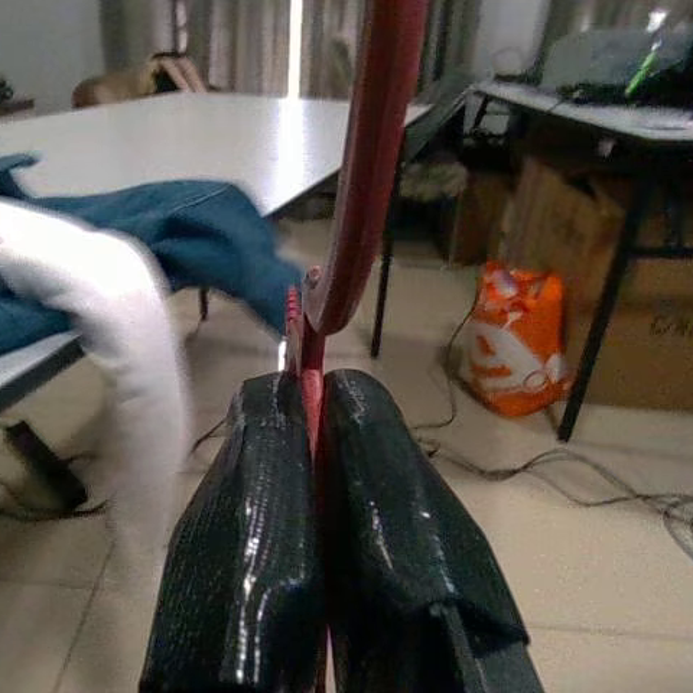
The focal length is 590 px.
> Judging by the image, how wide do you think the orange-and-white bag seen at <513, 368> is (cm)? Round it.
20
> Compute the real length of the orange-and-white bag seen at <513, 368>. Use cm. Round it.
34
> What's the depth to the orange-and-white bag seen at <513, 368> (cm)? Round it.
128
